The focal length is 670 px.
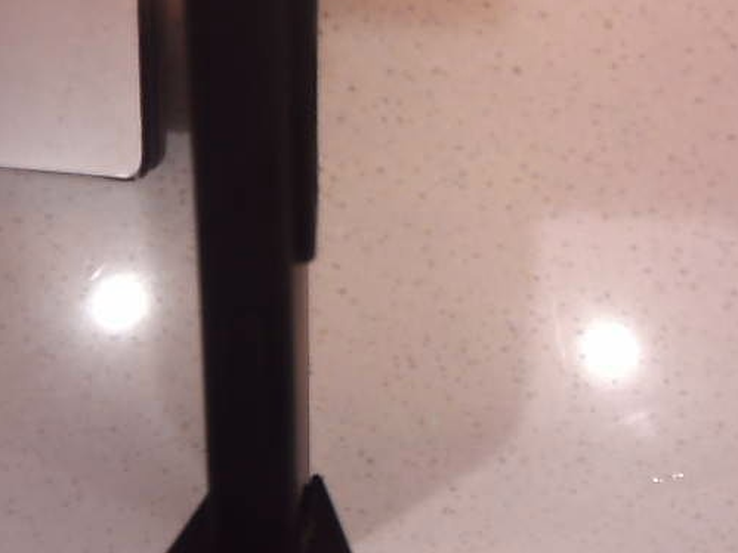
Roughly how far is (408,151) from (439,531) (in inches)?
4.14

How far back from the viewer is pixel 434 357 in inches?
6.61

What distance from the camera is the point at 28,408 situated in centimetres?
17.8

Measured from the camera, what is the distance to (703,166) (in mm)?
148

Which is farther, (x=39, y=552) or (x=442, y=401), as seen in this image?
(x=39, y=552)

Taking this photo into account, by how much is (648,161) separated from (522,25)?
1.59 inches

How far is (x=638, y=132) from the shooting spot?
0.479 feet

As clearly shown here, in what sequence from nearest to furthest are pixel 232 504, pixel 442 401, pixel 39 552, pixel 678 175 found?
pixel 232 504 → pixel 678 175 → pixel 442 401 → pixel 39 552

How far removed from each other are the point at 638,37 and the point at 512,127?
30 millimetres

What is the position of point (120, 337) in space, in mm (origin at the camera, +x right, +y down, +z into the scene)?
(-63, 16, 169)

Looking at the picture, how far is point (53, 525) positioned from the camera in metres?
0.193

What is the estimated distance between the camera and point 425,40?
0.460ft

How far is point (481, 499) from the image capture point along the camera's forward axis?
7.22 inches

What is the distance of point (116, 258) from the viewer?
0.161 metres

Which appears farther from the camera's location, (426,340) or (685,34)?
(426,340)

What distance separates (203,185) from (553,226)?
0.350 feet

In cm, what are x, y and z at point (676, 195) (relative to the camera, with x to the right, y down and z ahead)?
(6.7, -1.8, 15.1)

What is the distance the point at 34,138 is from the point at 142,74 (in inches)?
1.01

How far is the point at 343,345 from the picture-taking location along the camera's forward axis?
0.168 metres

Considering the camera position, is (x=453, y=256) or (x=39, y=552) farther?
(x=39, y=552)

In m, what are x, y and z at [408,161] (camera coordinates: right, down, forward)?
(0.009, -0.026, 0.150)

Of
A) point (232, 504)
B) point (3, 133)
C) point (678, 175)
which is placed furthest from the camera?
point (678, 175)

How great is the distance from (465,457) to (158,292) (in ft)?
0.292
